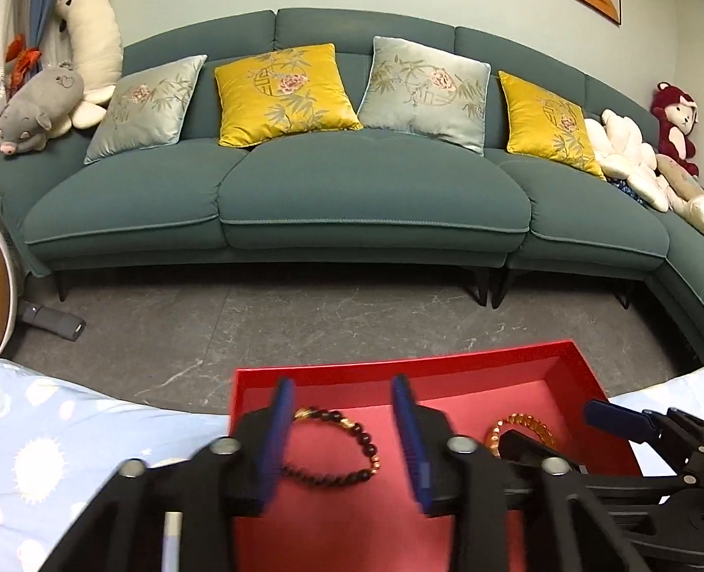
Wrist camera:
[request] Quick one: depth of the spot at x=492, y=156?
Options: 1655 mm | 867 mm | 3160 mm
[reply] 867 mm
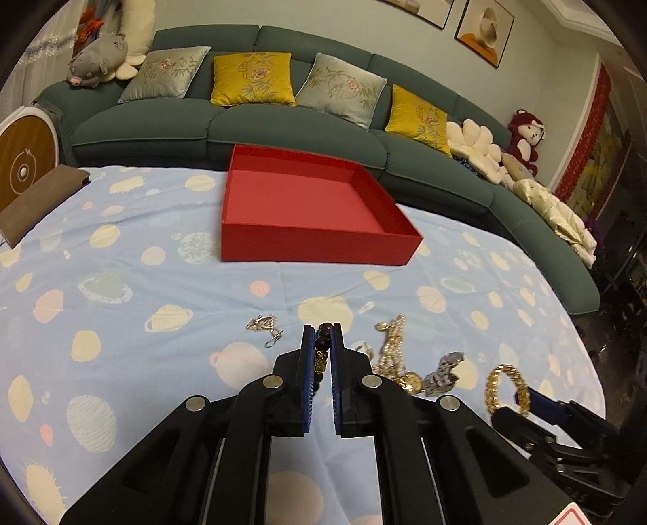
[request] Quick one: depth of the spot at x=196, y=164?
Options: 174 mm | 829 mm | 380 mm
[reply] 829 mm
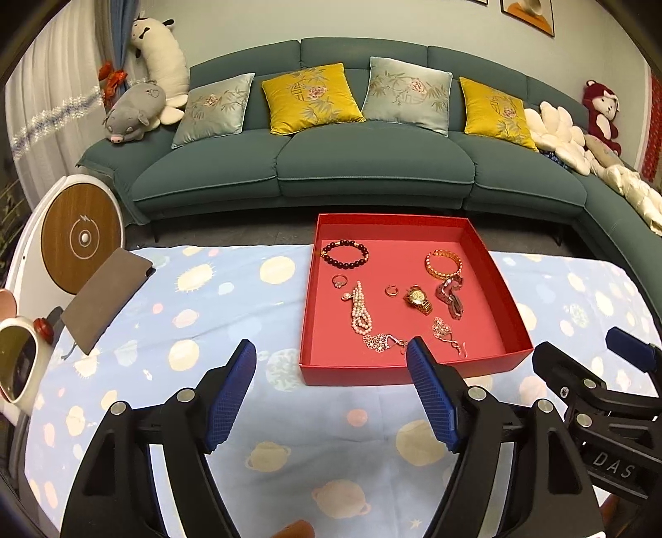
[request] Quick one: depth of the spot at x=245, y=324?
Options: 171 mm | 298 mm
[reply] 298 mm
